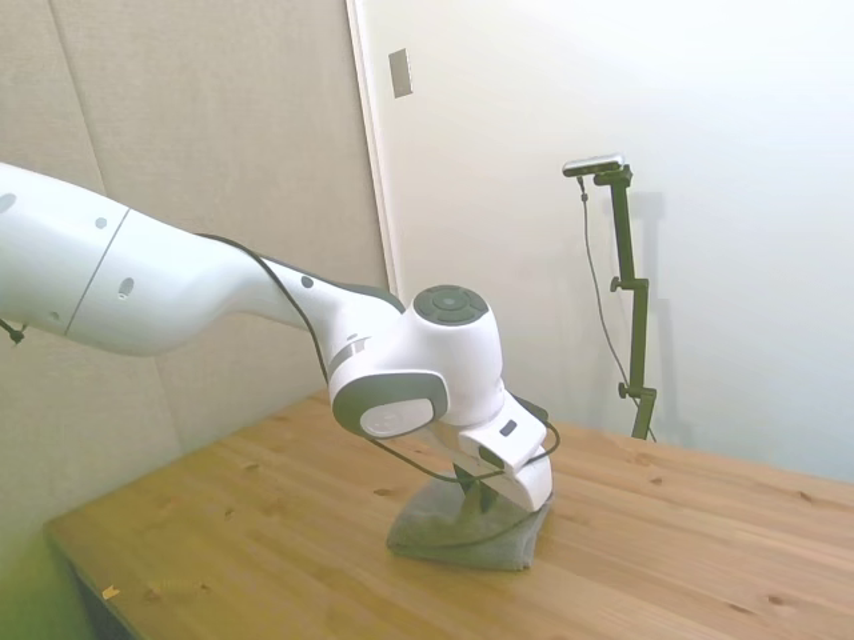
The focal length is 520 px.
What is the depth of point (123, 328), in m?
0.374
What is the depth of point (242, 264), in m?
0.470
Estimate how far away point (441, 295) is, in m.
0.496
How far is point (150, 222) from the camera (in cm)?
39.5
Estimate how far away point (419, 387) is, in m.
0.479
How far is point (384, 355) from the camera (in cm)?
48.3
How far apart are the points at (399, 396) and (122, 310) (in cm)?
23.0
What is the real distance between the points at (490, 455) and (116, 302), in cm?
36.6
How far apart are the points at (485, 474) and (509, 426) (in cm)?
9.2
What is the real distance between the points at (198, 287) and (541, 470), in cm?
38.0
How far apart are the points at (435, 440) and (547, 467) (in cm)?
14.9
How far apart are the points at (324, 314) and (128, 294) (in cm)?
21.9
